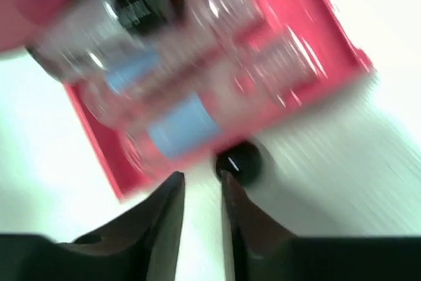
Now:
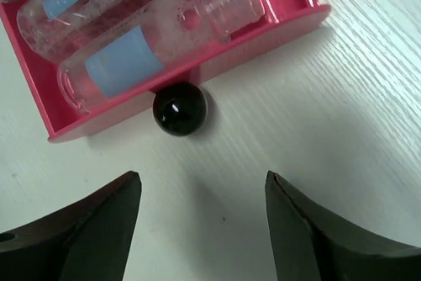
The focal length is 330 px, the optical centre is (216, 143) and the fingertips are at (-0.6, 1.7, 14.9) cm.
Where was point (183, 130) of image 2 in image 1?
[241, 182]
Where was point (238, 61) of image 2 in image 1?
[292, 117]
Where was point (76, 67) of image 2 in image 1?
[139, 134]
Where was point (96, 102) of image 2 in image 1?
[158, 164]
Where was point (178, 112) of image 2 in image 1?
[236, 167]
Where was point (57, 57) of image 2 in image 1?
[121, 126]
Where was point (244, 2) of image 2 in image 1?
[295, 63]
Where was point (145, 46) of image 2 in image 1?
[204, 111]
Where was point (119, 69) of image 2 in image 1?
[180, 134]
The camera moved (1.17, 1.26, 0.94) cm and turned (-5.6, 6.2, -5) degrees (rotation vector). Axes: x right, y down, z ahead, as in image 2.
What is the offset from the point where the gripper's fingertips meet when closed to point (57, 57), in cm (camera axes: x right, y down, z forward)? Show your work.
Match in image 1: (121, 126)
Lens distortion: small
Corrected for the turn = (121, 126) rotated by (5.6, -6.2, 5) degrees = (83, 82)
Parallax in x = 83 - 57 = 26 px
Pixels from centre = 83 - 216 = -133 px
Depth = (focal length × move right - pixels from centre × move ahead) / parallax = (330 × 1.17 - (-133) × 0.94) / 26 = (386.1 - (-125.02)) / 26 = 511.12 / 26 = 19.7 cm
Right of the camera = (x - centre x) × depth / focal length = (57 - 216) × 19.7 / 330 = -9.5 cm
Down from the camera = (y - centre y) × depth / focal length = (57 - 143) × 19.7 / 330 = -5.1 cm
Offset = (right, down, depth) - fingertips = (-9.5, -5.1, 19.7) - (-0.6, 1.7, 14.9) = (-8.9, -6.8, 4.8) cm
Would the fingertips close on that exact spot? no
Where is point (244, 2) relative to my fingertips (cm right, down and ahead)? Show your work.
Match in image 1: (295, 63)
Lens distortion: small
Corrected for the turn = (295, 63) rotated by (5.6, -6.2, 5) degrees = (268, 36)
Parallax in y = 36 - 2 = 34 px
Pixels from centre = 36 - 143 = -107 px
Depth = (focal length × move down - pixels from centre × move ahead) / parallax = (330 × 1.26 - (-107) × 0.94) / 34 = (415.8 - (-100.58)) / 34 = 516.38 / 34 = 15.2 cm
Right of the camera = (x - centre x) × depth / focal length = (244 - 216) × 15.2 / 330 = 1.3 cm
Down from the camera = (y - centre y) × depth / focal length = (2 - 143) × 15.2 / 330 = -6.5 cm
Offset = (right, down, depth) - fingertips = (1.3, -6.5, 15.2) - (-0.6, 1.7, 14.9) = (1.9, -8.2, 0.3) cm
Would the fingertips close on that exact spot? no
